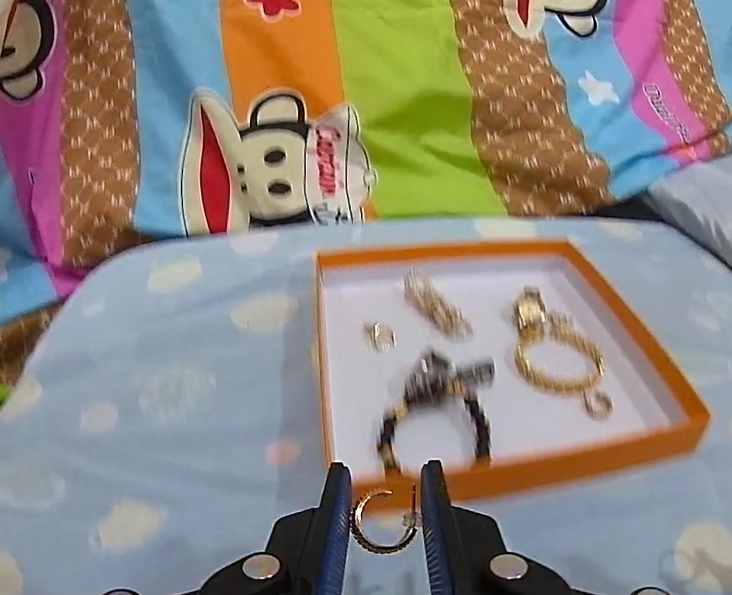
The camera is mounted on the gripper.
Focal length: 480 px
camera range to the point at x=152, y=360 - 31 centimetres.
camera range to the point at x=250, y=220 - 50 centimetres.
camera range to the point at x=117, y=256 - 49 centimetres.
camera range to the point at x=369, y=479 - 19 centimetres.
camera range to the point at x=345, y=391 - 28 centimetres.
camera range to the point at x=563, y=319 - 33 centimetres.
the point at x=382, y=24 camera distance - 51 centimetres.
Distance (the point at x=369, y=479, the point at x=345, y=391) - 9 centimetres.
